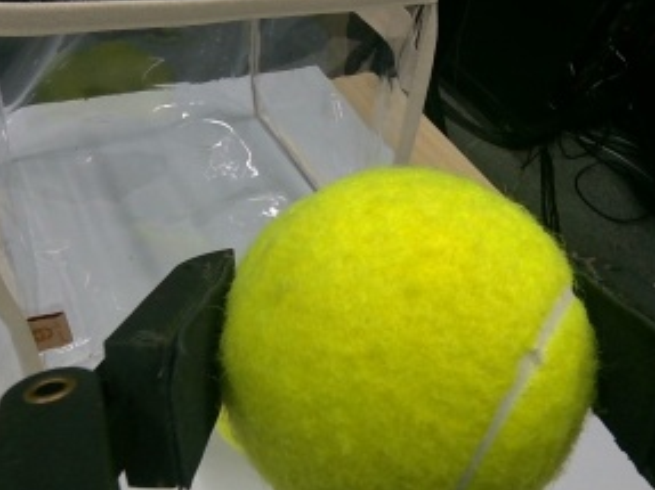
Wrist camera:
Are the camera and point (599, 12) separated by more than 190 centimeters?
No.
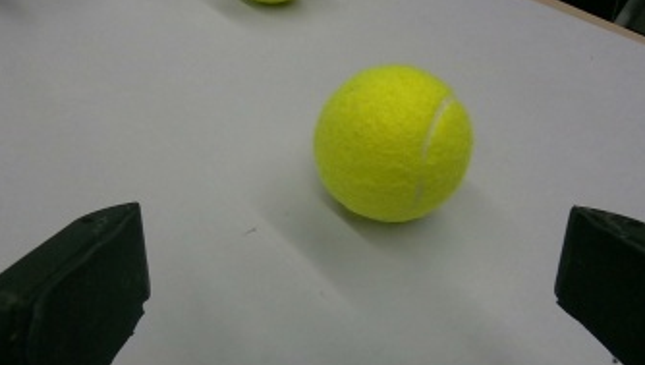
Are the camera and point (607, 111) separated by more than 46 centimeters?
No.
